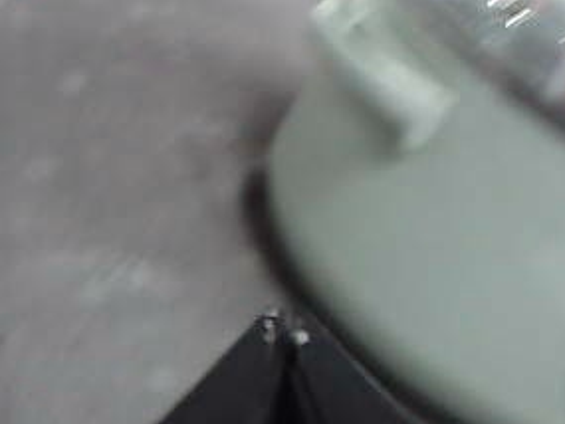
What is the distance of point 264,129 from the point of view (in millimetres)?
521

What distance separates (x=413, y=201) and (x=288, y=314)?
8.4 centimetres

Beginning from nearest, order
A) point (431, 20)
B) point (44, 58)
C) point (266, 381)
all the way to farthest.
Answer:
1. point (266, 381)
2. point (431, 20)
3. point (44, 58)

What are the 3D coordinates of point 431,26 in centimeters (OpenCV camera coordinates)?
(5.6, -7.0, 33.6)

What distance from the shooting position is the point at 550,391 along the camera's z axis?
33.8cm

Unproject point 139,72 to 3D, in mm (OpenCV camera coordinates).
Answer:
(-82, -80, 512)

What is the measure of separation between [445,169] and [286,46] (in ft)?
1.092

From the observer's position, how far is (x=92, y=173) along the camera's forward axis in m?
0.409

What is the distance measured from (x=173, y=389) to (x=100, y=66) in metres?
0.231

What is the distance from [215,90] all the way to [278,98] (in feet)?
0.163

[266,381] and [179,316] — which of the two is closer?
[266,381]

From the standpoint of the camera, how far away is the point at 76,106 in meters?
0.450

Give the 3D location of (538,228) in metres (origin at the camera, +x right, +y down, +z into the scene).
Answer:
(0.089, 0.006, 0.316)

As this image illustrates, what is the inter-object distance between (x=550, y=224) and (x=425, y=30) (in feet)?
0.283

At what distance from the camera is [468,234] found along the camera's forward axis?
0.329 metres

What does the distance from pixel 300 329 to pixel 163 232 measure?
0.277 m

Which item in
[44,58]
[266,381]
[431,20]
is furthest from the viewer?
[44,58]

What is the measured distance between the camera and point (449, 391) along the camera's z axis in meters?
0.354

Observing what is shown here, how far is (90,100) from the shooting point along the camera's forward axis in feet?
1.513

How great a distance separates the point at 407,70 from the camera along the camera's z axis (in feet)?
1.106

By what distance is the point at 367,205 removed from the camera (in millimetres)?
353

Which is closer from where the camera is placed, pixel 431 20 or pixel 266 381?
pixel 266 381
